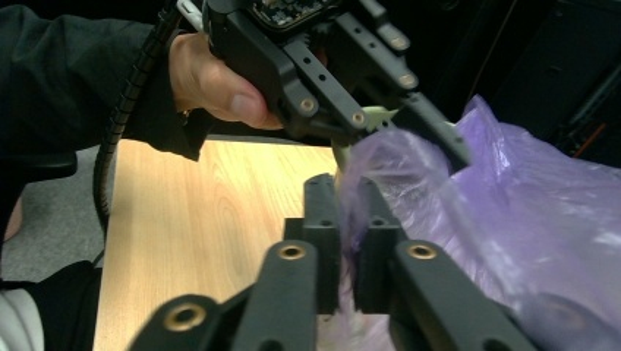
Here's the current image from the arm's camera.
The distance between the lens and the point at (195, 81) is 17.7 centimetres.
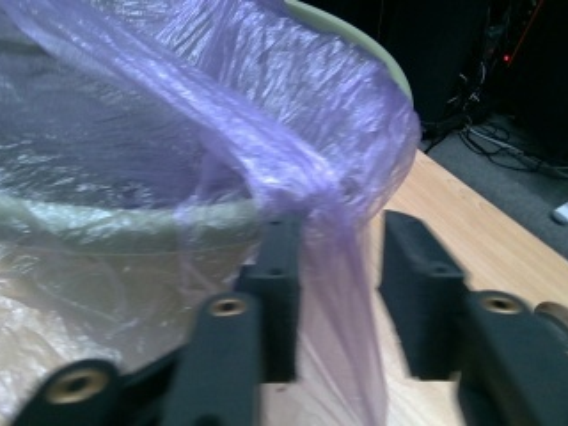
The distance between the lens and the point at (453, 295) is 7.0 centimetres.
